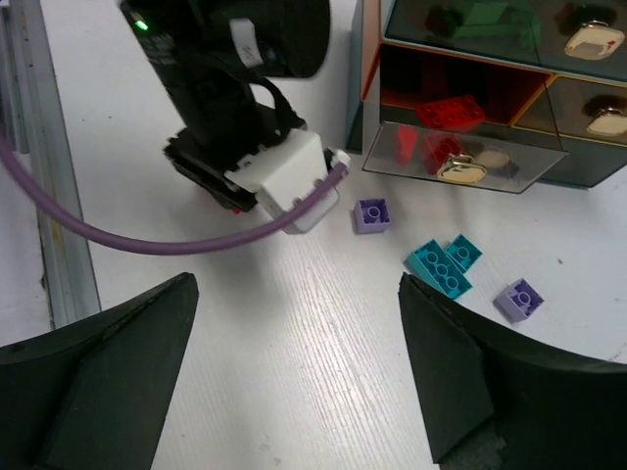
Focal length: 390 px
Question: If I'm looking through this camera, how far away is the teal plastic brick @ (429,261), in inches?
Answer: 16.2in

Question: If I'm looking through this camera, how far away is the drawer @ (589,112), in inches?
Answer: 14.9in

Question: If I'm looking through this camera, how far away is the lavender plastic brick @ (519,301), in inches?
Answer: 15.4in

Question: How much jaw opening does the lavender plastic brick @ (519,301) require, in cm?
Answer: 4.0cm

